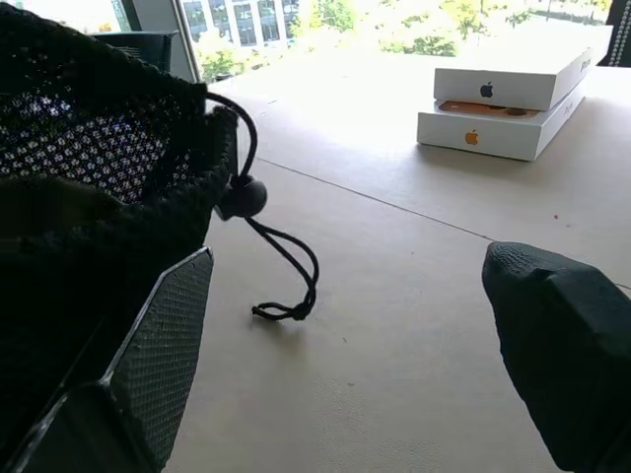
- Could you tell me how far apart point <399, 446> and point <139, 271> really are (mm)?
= 108
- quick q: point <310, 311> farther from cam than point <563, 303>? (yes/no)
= Yes
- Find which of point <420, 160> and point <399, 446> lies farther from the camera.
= point <420, 160>
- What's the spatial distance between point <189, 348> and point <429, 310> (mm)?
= 128
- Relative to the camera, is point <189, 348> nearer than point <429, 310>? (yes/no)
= Yes
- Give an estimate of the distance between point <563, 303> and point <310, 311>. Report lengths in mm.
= 133
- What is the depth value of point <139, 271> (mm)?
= 63
